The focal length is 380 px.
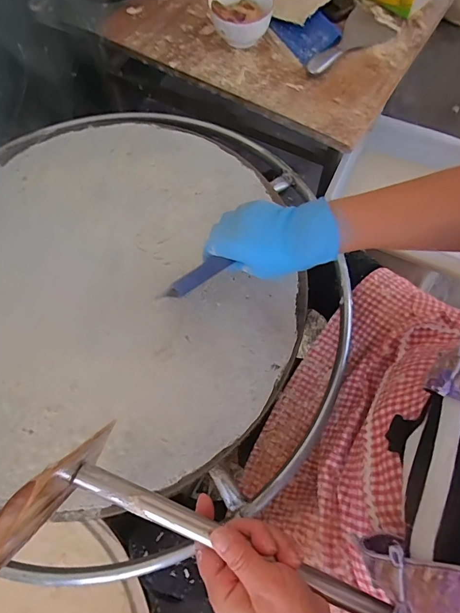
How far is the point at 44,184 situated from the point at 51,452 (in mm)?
410

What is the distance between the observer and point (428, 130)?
804mm

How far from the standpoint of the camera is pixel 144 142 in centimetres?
64.4

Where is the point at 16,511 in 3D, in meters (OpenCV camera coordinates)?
(-0.101, 0.098, 0.185)

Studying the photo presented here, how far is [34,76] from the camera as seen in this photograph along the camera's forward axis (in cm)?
108.0

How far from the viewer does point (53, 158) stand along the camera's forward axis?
0.640 meters

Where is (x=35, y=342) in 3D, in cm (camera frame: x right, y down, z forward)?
(-25.0, 4.7, 50.6)

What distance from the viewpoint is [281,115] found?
68.5 cm

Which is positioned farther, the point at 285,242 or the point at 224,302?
the point at 224,302

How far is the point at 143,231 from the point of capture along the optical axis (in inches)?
22.74

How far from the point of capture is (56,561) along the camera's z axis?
2.308ft

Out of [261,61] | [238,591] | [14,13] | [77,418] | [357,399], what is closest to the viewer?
[238,591]

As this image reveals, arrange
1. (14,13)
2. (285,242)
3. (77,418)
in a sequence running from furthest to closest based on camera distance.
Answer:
1. (14,13)
2. (77,418)
3. (285,242)

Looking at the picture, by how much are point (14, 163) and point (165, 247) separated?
302mm

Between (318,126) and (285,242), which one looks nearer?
(285,242)

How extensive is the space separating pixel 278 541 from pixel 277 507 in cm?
22.9

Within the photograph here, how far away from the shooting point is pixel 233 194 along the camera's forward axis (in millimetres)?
589

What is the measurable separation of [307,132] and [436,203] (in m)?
0.392

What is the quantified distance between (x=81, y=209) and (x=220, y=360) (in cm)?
33.0

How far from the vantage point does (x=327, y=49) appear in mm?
742

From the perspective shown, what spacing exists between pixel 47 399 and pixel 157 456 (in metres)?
0.156

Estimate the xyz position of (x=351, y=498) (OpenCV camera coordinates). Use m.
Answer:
(0.142, 0.225, 0.439)

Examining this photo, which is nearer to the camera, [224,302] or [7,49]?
[224,302]
